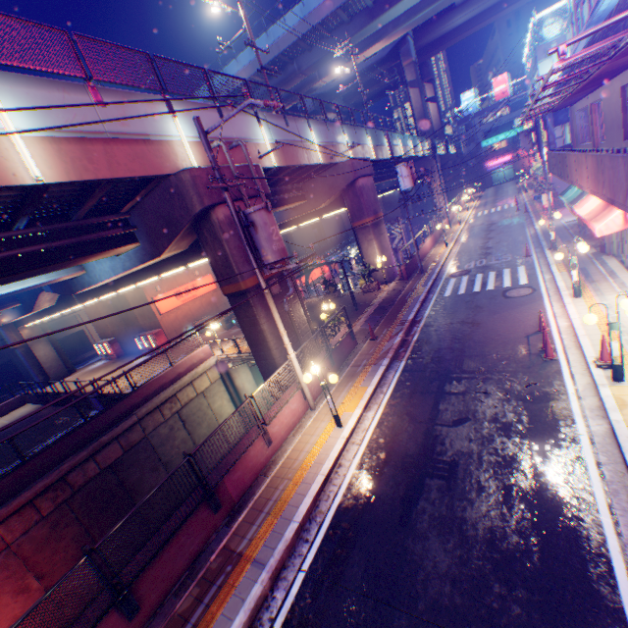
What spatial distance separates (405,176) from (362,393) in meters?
15.6

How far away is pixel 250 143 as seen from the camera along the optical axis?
46.9ft

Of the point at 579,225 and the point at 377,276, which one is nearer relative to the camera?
the point at 579,225

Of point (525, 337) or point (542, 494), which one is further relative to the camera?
point (525, 337)

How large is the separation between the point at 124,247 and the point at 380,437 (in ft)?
39.3

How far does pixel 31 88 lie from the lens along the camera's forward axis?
7781 millimetres

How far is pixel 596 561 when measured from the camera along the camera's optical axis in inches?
200

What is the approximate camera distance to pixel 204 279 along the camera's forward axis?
30.9 metres

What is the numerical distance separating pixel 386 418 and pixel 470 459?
2.87 m

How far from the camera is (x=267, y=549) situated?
702cm

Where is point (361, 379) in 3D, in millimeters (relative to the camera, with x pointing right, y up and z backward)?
(1878, -2575, -12391)

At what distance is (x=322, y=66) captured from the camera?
3850 centimetres

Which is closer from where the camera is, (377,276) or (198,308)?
(377,276)

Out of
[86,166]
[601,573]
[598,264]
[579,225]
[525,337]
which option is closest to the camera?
[601,573]

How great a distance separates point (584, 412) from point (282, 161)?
15.6m

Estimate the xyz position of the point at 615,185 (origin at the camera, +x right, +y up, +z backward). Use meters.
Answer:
(6.76, 2.87, -7.04)

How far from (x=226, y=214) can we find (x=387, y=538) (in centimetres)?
1080

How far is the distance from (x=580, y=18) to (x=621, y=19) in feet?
73.5

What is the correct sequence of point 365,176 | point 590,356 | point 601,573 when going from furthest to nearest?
1. point 365,176
2. point 590,356
3. point 601,573

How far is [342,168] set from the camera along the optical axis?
21656 mm

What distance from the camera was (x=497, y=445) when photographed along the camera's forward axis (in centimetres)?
772

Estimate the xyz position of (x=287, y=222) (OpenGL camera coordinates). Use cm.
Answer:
(-225, 794, -2717)

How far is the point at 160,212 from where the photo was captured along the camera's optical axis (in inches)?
459
